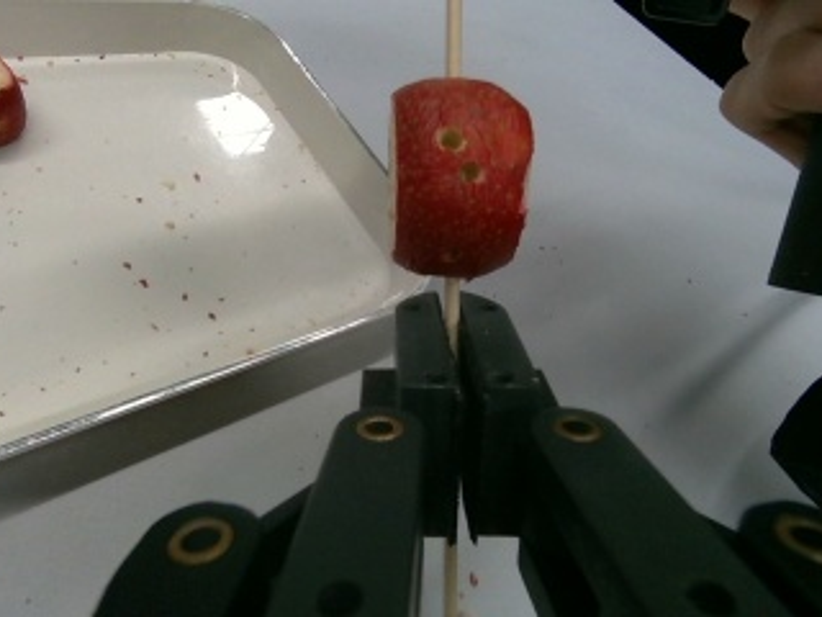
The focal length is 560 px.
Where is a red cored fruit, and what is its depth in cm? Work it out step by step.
Position in the image: (461, 122)
Edges: (463, 80), (463, 276)
Span in pixels = 276 − 80 = 196 px
Real span ≈ 2.5 cm
Distance from the camera = focal length × real span / span in pixels = 560 × 2.5 / 196 = 7.1 cm
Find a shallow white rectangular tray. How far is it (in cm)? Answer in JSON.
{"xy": [98, 263], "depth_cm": 14.6}
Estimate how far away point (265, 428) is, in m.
0.138
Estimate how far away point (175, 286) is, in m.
0.150
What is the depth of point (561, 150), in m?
0.267
